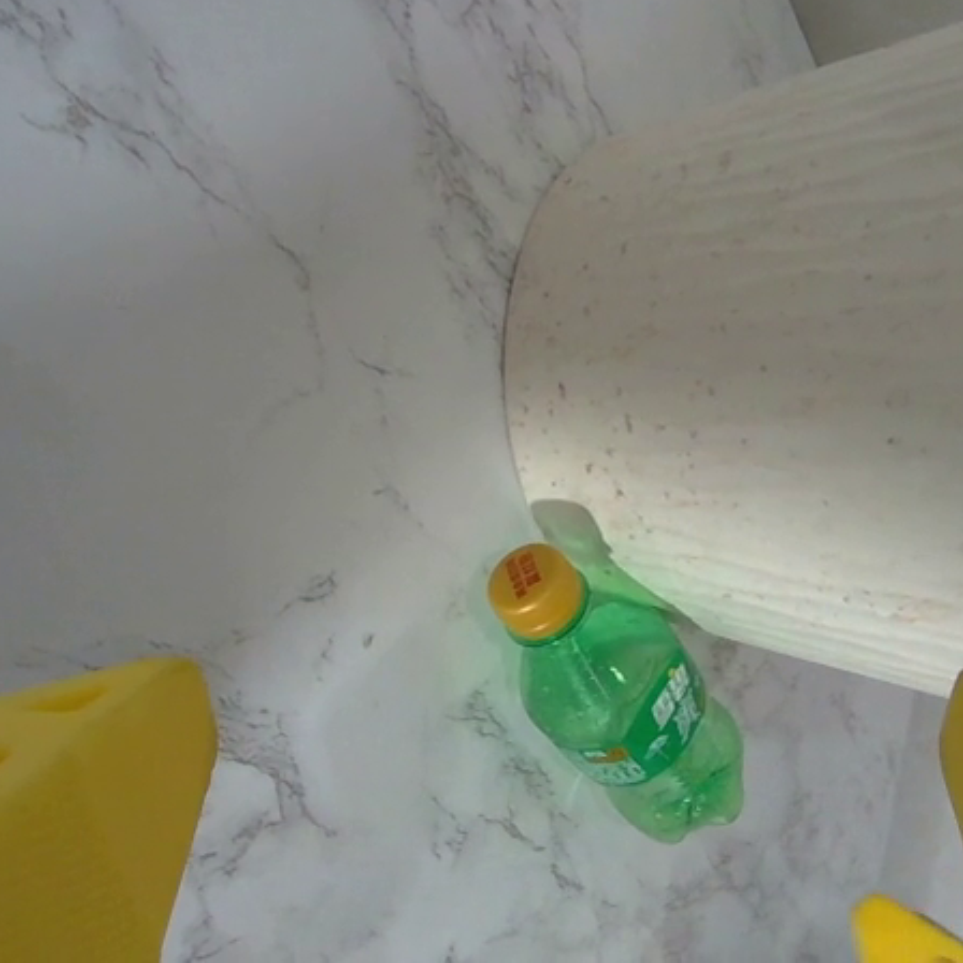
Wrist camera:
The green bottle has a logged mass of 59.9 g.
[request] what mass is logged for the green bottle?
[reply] The green bottle's logged mass is 59.9 g.
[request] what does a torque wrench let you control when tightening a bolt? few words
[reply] The tightening torque applied
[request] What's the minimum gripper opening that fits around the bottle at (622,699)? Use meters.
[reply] 0.062 m
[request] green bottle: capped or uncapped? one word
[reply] Capped
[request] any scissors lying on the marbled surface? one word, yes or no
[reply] No
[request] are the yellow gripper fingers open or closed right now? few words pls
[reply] Open, fingers wide apart
